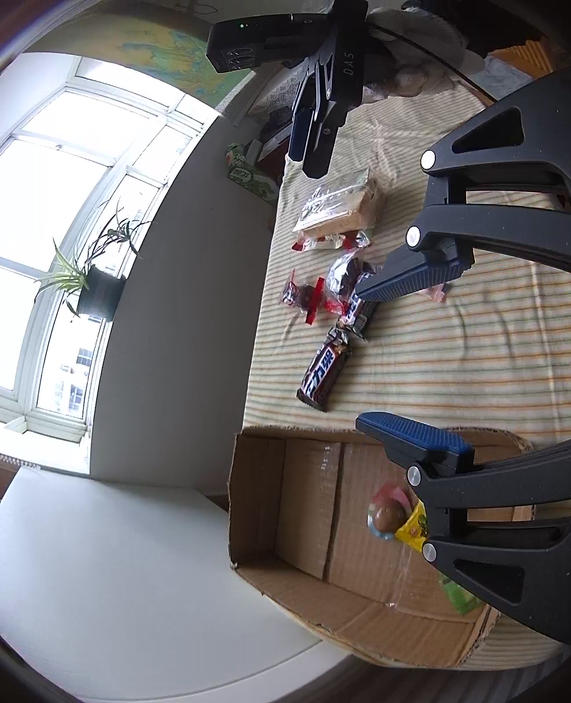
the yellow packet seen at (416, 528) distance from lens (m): 0.155
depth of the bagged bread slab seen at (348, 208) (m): 0.255
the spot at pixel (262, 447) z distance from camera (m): 0.283
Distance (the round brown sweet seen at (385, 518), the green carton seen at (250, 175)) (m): 1.130
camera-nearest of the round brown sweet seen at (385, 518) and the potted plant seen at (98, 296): round brown sweet
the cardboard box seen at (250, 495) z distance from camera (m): 0.264
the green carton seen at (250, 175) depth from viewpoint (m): 0.890
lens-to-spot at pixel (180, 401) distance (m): 0.720
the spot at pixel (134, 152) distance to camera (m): 1.241
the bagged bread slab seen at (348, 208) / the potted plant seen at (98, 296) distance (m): 0.682
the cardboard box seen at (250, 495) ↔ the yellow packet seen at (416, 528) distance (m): 0.177
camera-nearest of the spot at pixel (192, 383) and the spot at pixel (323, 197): spot at pixel (323, 197)
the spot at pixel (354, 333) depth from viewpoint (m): 0.264
